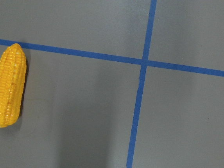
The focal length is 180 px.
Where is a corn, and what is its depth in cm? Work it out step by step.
Position in the image: (11, 88)
Opposite edges: (13, 44), (13, 123)
Size in the image = 123 − 44 = 79 px
True size ≈ 13.0 cm
Depth = focal length × true size ÷ size in the image = 180 × 13.0 ÷ 79 = 29.6 cm
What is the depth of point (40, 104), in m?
0.320
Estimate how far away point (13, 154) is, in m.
0.319
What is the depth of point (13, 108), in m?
0.289
